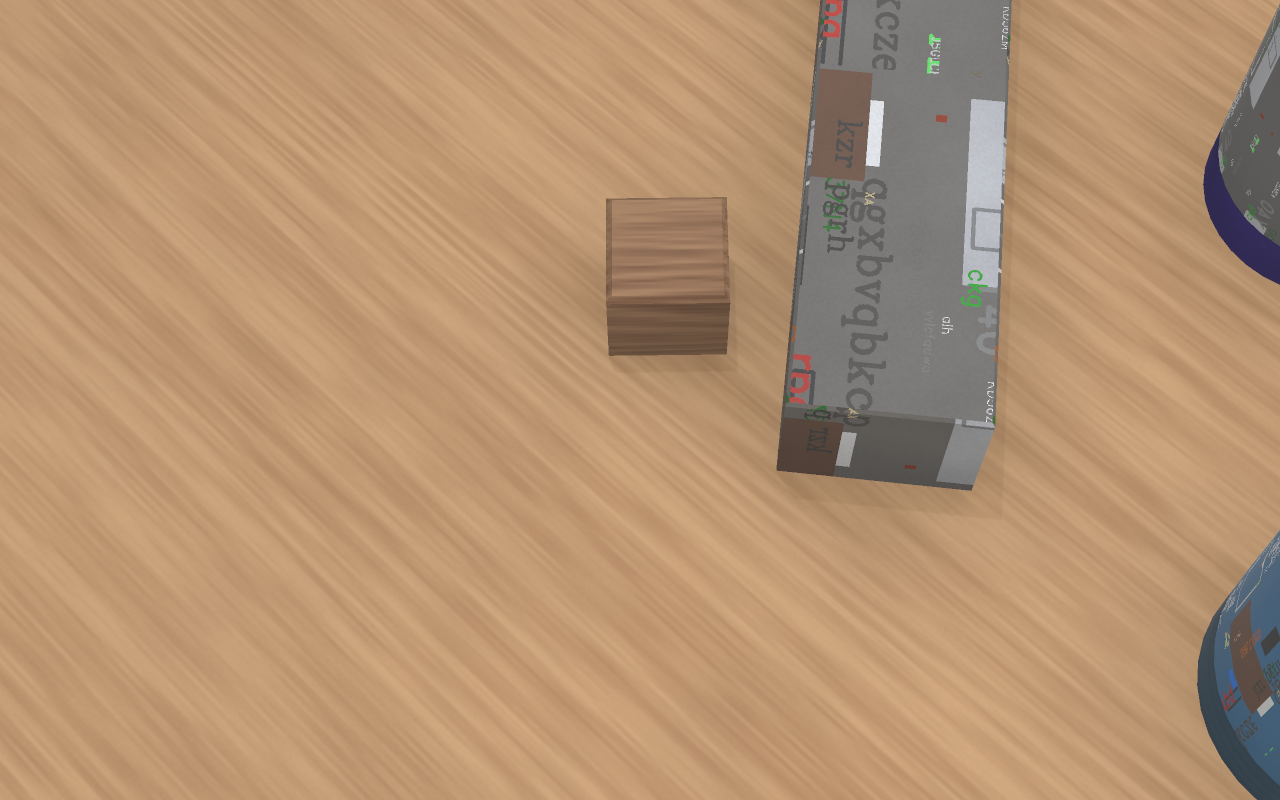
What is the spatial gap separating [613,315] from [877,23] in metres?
0.10

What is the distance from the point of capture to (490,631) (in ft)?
1.44

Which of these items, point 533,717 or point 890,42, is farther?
point 890,42

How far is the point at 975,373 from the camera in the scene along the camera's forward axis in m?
0.43

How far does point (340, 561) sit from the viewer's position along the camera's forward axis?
1.468 feet

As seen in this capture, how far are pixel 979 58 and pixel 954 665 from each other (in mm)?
148

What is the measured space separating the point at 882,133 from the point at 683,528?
0.11 meters

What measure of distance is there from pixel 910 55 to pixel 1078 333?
0.08 metres

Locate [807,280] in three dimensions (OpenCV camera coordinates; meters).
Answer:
(0.039, -0.028, 0.437)

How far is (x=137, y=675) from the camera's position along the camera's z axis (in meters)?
0.43

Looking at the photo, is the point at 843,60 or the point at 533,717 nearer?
the point at 533,717

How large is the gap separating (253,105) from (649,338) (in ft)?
0.43

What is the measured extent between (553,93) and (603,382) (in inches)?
3.45

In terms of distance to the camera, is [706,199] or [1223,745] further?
[706,199]

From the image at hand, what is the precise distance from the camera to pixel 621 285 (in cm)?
44.6

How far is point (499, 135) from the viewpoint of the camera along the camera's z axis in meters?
0.50

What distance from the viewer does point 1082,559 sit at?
1.463 feet

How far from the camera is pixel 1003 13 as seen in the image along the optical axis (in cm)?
47.0

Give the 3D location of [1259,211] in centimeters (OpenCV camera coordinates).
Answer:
(15.2, -4.6, 46.3)

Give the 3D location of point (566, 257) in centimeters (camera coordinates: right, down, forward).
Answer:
(-1.9, -3.6, 48.3)

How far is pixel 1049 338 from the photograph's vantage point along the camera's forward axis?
472mm
